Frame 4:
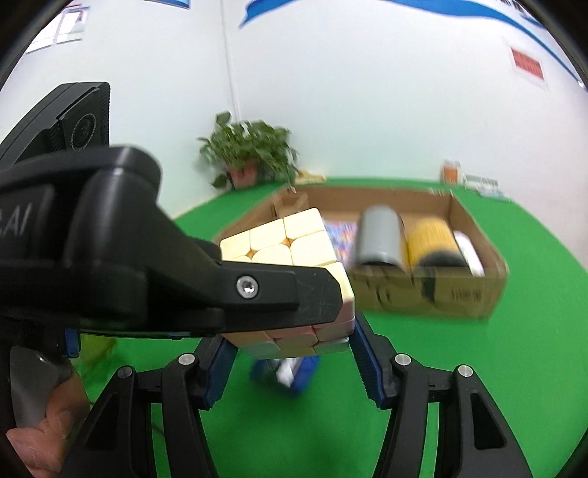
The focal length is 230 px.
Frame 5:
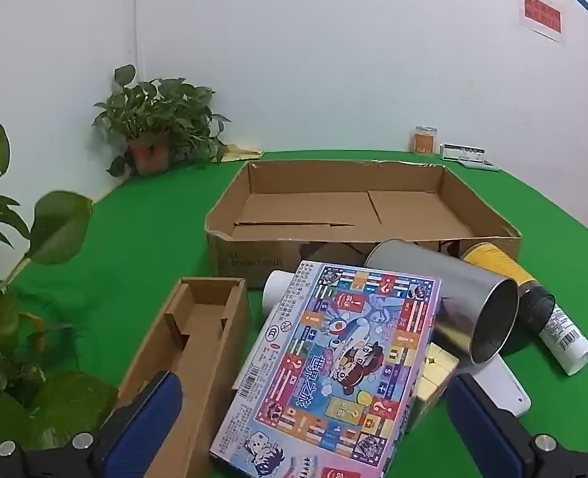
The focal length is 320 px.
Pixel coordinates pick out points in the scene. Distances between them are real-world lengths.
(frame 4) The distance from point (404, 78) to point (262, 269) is 0.999 m.
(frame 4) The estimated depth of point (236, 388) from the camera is 0.214 m.
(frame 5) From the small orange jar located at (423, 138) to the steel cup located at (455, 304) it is 0.936 m.
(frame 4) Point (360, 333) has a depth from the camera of 0.095 m.
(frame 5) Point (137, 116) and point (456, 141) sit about 1.043 m from each other.
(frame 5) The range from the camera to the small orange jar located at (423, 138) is 0.973 m.
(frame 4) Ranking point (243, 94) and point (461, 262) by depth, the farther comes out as point (243, 94).
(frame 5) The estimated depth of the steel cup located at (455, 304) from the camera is 0.186 m.
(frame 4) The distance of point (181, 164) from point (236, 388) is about 0.908 m.
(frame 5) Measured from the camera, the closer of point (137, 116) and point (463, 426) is point (463, 426).
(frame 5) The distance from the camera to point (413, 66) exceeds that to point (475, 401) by 0.819 m.
